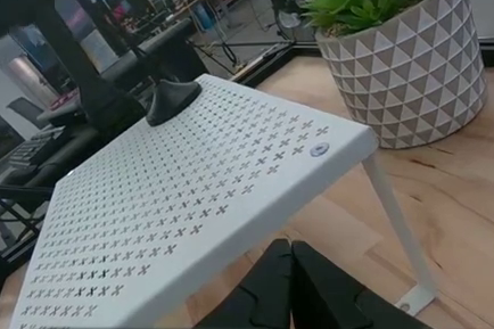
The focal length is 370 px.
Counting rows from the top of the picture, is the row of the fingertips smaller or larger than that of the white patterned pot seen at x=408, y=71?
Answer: larger
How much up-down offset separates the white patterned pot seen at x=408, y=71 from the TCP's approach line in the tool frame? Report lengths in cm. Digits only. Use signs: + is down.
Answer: -4.2
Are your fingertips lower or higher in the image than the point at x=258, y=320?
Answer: higher
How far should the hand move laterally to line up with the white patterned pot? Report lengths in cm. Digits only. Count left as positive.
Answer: -11.8
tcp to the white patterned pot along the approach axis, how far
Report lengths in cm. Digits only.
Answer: 23.1
